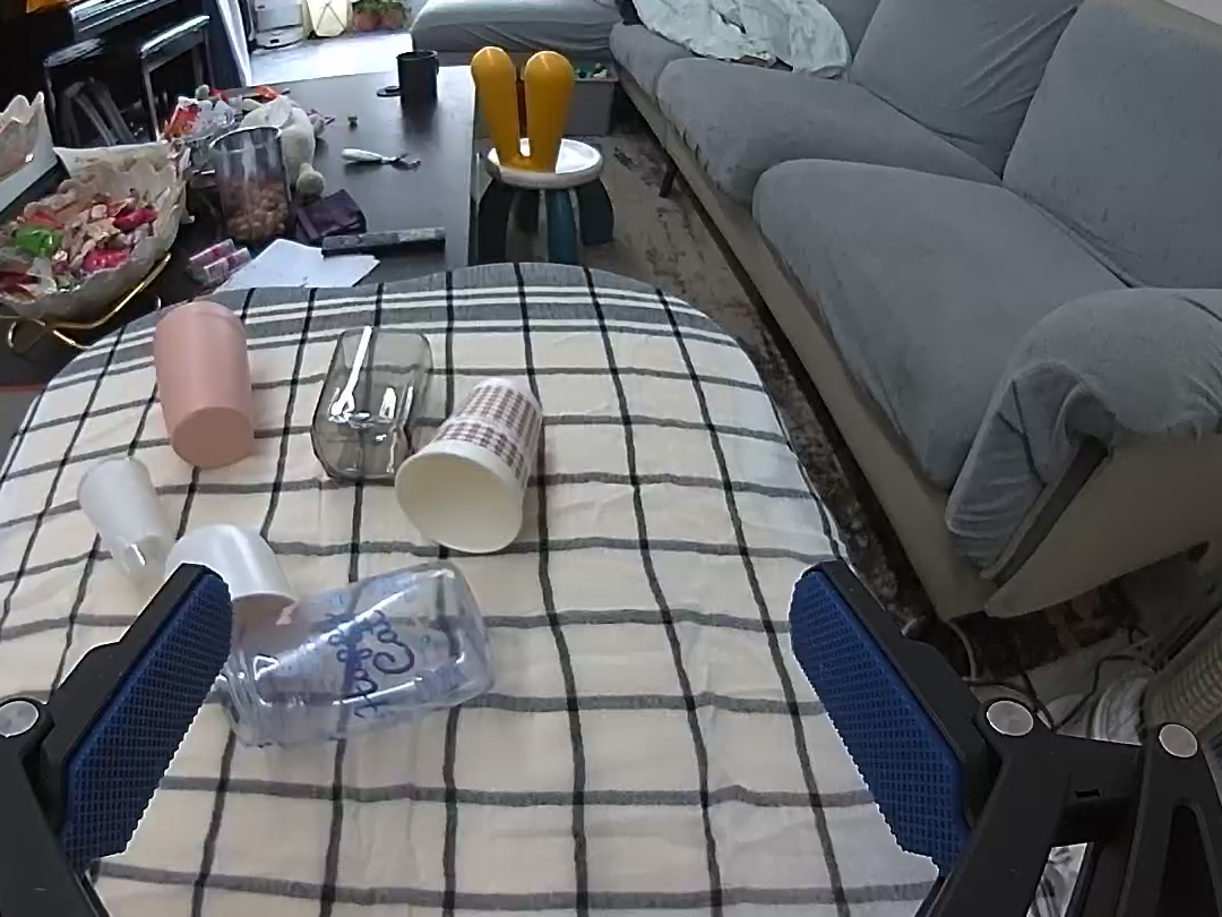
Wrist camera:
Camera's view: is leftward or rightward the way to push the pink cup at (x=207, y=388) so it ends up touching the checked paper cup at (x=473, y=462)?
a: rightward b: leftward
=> a
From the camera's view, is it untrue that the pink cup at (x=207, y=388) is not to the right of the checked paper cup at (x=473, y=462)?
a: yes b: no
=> b
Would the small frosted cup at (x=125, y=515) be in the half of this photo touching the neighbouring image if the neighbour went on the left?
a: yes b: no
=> a
